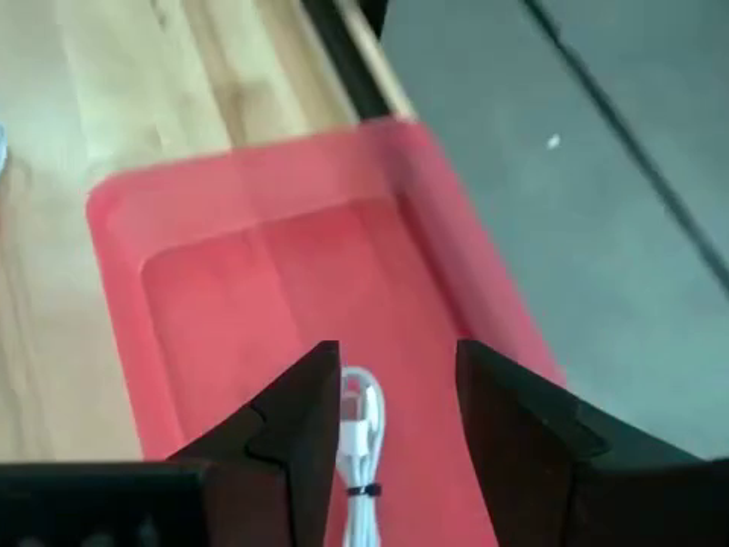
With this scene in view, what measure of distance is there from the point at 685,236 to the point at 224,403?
5.556 ft

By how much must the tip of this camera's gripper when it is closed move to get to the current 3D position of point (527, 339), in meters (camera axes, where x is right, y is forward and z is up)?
(0.077, 0.151, -0.016)

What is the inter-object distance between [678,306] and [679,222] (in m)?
0.309

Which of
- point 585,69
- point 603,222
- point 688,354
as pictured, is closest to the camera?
point 688,354

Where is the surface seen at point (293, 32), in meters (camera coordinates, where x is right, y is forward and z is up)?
(-0.057, 0.395, 0.194)

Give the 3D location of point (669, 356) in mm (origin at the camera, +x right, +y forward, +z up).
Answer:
(830, 1352, -226)

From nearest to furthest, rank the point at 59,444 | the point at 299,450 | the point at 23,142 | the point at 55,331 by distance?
the point at 299,450
the point at 59,444
the point at 55,331
the point at 23,142

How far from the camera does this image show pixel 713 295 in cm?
147.4

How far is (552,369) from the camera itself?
250mm

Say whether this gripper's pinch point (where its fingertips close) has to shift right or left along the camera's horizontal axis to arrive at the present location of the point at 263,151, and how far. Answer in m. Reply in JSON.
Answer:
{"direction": "left", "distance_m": 0.063}

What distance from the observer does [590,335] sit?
1.332 meters

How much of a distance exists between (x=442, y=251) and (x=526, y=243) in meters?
1.181

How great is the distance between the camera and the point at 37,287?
270mm

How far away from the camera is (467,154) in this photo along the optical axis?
5.005 feet

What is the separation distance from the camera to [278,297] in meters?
0.297

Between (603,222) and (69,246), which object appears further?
(603,222)

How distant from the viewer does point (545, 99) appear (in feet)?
5.600

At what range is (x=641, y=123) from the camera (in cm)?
174.5

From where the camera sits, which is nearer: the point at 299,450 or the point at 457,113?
the point at 299,450

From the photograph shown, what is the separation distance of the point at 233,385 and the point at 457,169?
1.329 m

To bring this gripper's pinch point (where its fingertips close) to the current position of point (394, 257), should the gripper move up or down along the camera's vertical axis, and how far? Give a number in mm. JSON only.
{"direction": "up", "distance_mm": 29}

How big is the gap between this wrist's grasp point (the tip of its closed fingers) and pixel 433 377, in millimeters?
194

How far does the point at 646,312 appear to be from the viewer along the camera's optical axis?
1400 mm

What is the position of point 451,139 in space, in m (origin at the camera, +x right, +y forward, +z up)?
(0.271, 1.542, 0.418)

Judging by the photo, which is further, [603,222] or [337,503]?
[603,222]

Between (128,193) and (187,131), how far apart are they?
11.1 cm

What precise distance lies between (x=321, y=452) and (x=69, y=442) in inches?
8.84
